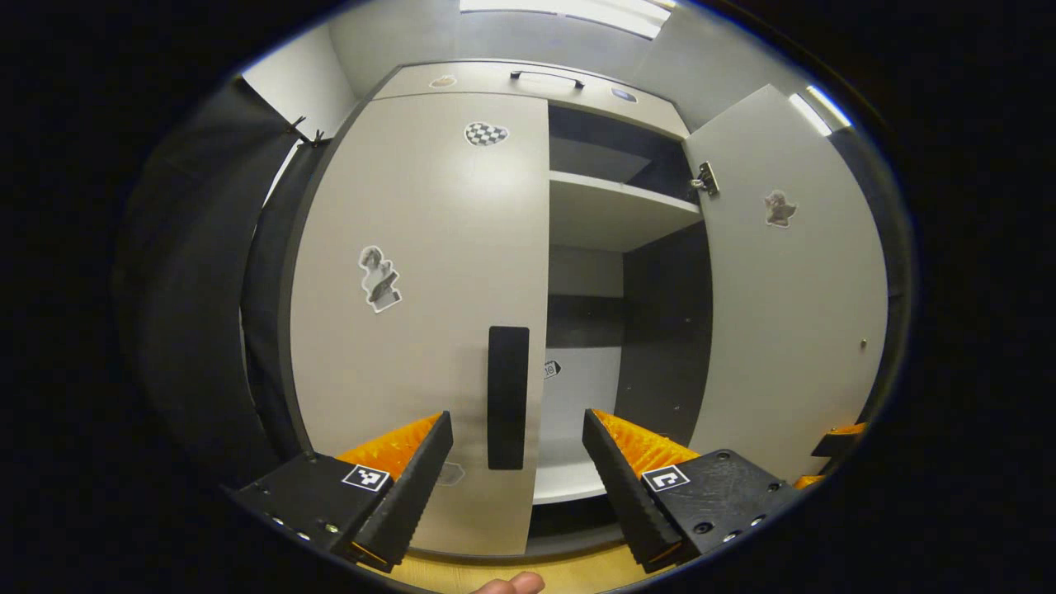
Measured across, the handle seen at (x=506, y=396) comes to 29 millimeters.
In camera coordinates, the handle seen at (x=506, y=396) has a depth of 182 millimeters.
